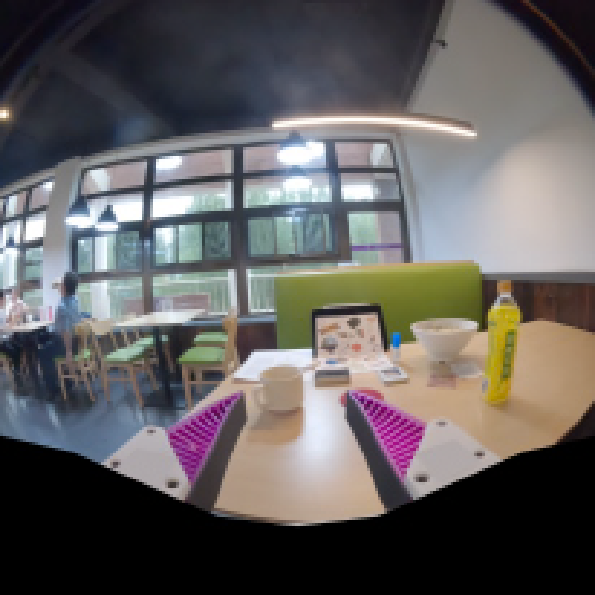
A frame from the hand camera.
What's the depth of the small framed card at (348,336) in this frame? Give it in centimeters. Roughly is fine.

~82 cm

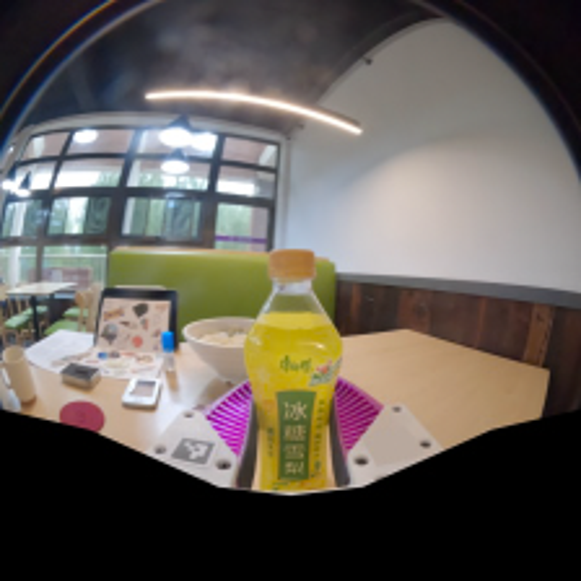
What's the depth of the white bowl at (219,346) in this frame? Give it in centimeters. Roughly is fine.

~31 cm

